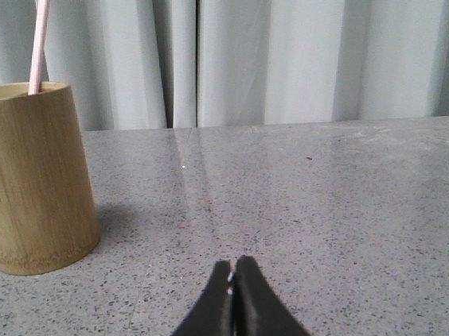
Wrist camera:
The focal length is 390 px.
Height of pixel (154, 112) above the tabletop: 3 cm.
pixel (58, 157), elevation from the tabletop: 8 cm.
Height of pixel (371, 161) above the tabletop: 0 cm.
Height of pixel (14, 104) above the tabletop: 12 cm.
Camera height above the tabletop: 17 cm.
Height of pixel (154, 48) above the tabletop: 13 cm.
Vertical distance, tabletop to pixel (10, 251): 2 cm.
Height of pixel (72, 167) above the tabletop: 7 cm.
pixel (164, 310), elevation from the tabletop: 0 cm.
